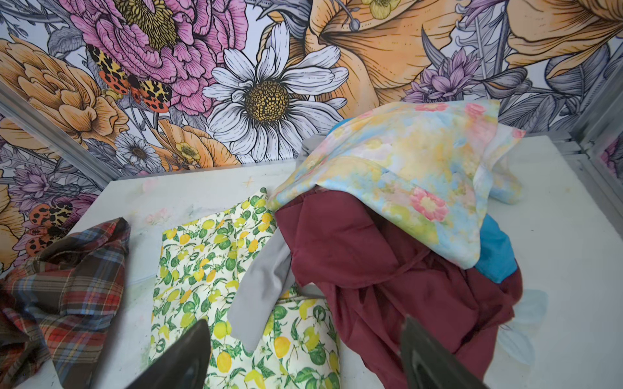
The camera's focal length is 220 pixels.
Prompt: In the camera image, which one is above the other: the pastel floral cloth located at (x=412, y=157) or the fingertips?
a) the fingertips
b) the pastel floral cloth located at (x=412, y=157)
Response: b)

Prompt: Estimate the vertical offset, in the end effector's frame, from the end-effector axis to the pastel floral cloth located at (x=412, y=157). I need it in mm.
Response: up by 17 mm

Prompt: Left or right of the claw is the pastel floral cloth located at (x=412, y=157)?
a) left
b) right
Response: b)

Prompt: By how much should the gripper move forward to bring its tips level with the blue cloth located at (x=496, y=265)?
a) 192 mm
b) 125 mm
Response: b)

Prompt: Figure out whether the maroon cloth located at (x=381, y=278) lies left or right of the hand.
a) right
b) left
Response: a)

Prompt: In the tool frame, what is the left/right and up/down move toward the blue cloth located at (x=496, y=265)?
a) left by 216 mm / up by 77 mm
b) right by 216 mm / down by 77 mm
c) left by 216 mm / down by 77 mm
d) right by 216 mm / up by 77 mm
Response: b)

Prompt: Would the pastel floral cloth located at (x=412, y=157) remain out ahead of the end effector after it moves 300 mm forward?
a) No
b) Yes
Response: a)

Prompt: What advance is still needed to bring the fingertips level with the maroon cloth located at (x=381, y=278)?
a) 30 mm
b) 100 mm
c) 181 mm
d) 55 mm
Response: b)

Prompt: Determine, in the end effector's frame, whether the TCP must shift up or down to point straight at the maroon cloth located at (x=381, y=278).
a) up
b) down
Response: b)

